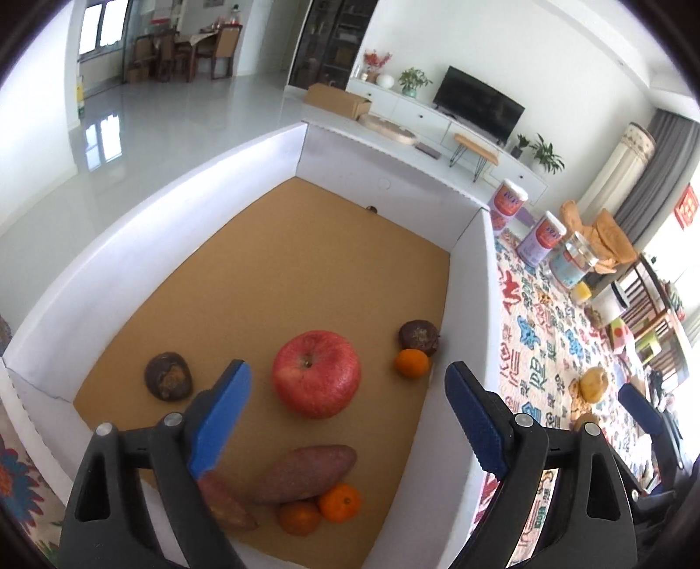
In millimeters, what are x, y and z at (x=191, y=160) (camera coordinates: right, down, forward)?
(-932, -778, 1297)

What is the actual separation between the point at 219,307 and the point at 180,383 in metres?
0.09

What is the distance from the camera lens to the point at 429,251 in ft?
1.30

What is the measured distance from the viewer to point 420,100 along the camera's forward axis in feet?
7.46

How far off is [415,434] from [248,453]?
0.492 feet

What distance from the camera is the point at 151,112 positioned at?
1648 mm

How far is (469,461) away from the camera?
128mm

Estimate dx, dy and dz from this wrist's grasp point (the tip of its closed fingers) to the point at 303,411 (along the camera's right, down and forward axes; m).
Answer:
(-0.030, 0.050, 0.043)

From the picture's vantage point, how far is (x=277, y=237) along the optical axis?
1.055 feet

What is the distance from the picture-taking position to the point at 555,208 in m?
2.22

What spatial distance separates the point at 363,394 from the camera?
23.5 cm

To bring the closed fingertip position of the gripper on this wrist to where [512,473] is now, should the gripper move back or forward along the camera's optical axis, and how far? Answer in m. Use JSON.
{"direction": "back", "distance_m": 0.084}

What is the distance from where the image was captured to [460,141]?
6.908ft

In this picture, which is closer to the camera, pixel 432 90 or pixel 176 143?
pixel 176 143

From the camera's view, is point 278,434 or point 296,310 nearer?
point 278,434

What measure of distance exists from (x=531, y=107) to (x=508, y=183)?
2.60m

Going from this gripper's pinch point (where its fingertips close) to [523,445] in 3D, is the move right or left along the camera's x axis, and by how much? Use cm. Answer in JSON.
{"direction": "right", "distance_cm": 5.0}

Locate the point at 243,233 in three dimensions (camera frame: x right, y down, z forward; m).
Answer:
(-0.126, -0.068, 0.308)

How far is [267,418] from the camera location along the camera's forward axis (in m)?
0.20

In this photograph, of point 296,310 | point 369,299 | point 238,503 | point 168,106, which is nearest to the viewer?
point 238,503

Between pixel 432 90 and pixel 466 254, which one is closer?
pixel 466 254

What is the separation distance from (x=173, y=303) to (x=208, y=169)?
13.5 centimetres

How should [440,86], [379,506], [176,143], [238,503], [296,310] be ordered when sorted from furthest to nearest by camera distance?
[440,86]
[176,143]
[296,310]
[379,506]
[238,503]

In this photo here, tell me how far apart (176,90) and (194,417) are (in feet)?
12.55

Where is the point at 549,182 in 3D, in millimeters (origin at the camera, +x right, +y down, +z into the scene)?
(2149, -1139, 2103)

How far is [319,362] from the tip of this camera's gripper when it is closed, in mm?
62

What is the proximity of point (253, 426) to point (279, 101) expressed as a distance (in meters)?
3.04
